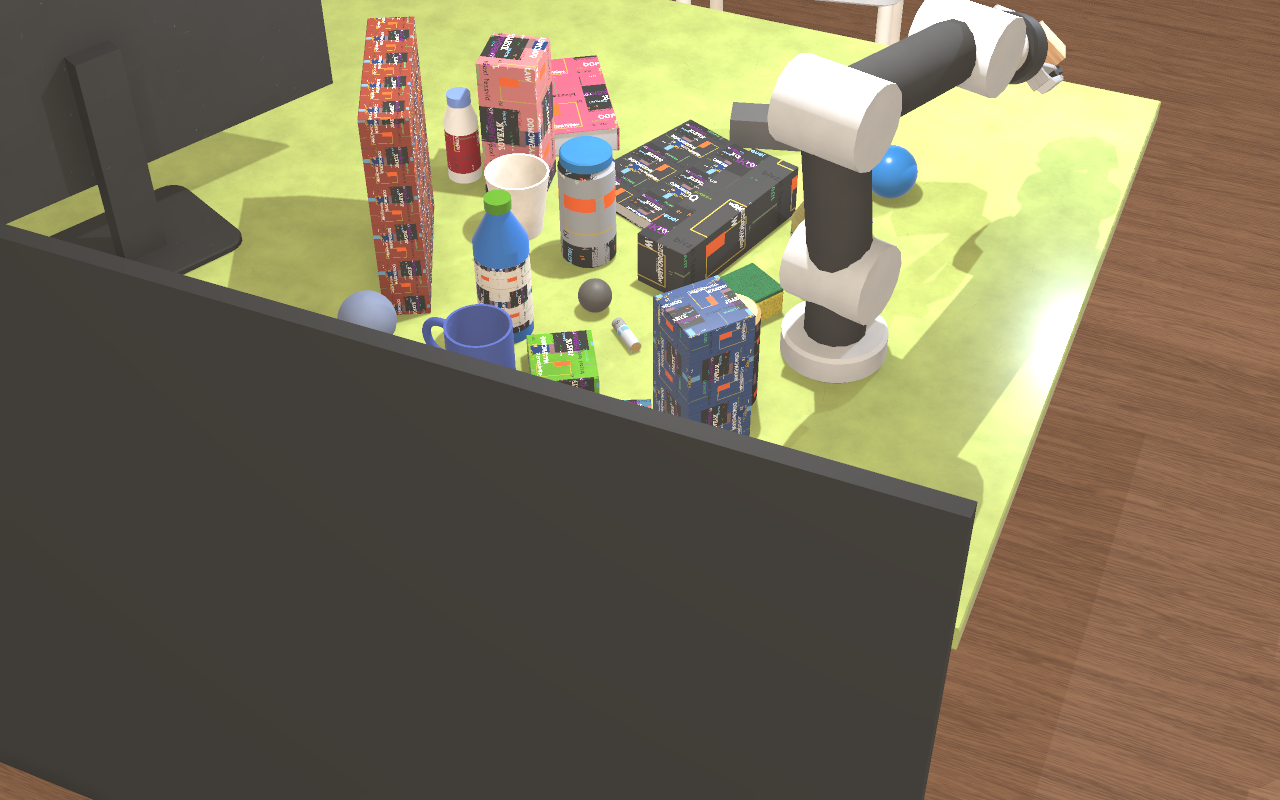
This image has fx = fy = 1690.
Say how far the book at <669, 170> is from the box at <564, 358>. A rough figure will do.
Answer:
About 0.4 meters.
In terms of distance to the camera, which is greater: the point at <759, 627> or the box at <564, 358>?
Answer:
The box at <564, 358>.
How far does the camera sit from the point at <954, 100>? A rough figure will do.
Answer:
About 2.3 meters.
Based on this photo, what's the distance between the jar at <587, 201> and the point at <782, 0>? A rough figure will do.
Answer:
About 2.2 meters.
For this image, determine the depth of the jar at <587, 201>. A rough figure will do.
Answer:
About 2.0 meters.
I need to know which is nearer the camera, the point at <874, 99> or the point at <782, 0>.
Answer:
The point at <874, 99>.
i need the depth for the book at <669, 170>
A rough figure will do.
Answer:
About 2.1 meters.
How far is the point at <1179, 752> from me, looking through this camera? A rough figure will do.
Answer:
About 2.4 meters.
